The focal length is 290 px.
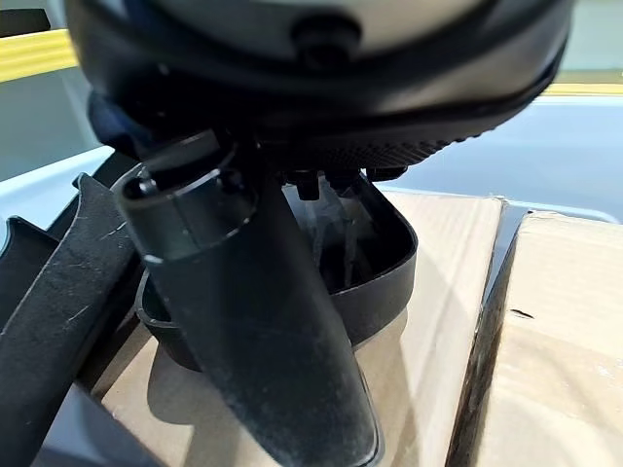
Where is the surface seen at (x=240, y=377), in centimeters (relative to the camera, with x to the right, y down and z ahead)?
(-1.6, 3.1, 6.6)

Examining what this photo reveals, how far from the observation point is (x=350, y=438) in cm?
8.1

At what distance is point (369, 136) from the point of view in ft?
0.197

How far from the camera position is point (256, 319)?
6.4 centimetres

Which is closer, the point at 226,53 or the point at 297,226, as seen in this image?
the point at 226,53

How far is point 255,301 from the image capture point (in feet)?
0.206

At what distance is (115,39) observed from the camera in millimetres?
46

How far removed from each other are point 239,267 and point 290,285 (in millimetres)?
13

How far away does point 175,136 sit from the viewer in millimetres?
58

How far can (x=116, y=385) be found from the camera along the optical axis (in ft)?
0.484

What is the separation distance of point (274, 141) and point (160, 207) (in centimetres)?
2.6

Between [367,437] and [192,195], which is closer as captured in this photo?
[192,195]

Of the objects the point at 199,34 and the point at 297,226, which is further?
the point at 297,226

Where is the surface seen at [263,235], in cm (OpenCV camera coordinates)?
(-1.0, -0.1, 6.1)

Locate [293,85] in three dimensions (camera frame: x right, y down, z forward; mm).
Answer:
(-3, -27, 50)

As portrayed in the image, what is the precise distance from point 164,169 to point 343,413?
0.074 metres

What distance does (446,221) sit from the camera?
0.220 meters

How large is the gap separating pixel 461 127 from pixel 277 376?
0.217 feet

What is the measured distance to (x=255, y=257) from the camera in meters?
0.061

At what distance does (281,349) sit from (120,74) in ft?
0.204
